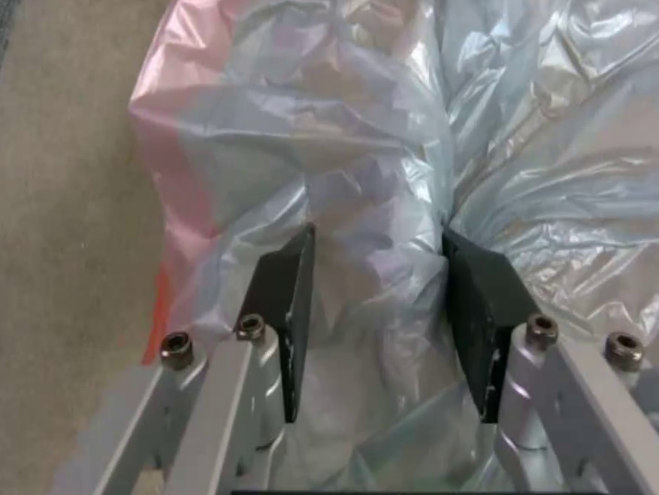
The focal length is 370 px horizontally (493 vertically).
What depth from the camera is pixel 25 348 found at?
304mm

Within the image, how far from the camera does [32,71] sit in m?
0.348

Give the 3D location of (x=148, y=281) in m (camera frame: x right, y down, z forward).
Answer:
(-0.164, 0.023, 0.339)

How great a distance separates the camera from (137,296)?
13.13 inches

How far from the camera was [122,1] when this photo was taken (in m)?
0.379

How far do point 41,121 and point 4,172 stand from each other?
4.5 cm

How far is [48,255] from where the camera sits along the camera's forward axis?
32.3 centimetres

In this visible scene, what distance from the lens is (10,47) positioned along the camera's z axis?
1.139 feet

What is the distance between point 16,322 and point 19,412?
0.054 metres

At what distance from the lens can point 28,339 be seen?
30.6 cm

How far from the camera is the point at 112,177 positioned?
347mm

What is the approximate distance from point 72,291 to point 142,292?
0.055 metres

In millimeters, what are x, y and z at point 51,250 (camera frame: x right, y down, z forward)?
(-241, 2, 324)

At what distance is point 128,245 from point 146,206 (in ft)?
0.104

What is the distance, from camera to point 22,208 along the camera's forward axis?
1.068ft

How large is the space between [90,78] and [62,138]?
0.169ft

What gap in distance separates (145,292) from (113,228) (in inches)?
2.08

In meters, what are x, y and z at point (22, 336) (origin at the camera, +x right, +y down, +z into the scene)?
(-0.249, 0.054, 0.305)
